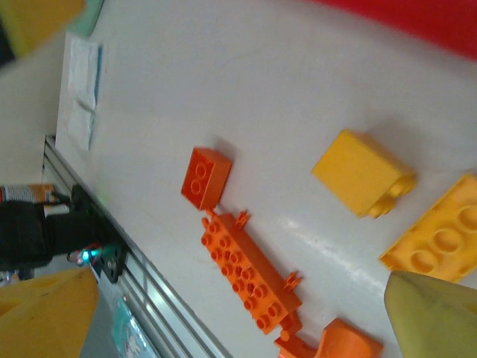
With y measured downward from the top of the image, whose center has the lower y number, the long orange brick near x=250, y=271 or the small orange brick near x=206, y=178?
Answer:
the small orange brick
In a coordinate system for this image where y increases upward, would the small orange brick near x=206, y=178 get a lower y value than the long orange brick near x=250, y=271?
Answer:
no
